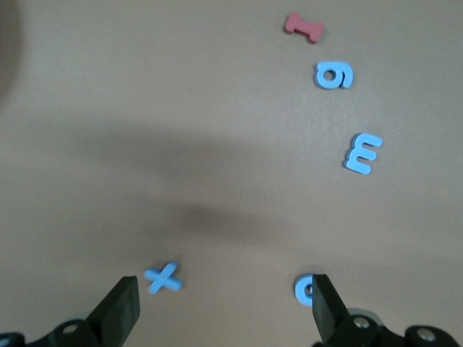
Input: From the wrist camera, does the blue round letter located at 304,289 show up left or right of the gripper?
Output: right
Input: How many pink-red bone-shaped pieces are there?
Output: There is one pink-red bone-shaped piece.
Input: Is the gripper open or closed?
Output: The gripper is open.
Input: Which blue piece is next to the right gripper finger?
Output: The round, partly hidden one.
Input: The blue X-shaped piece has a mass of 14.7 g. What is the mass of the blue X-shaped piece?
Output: 14.7 g
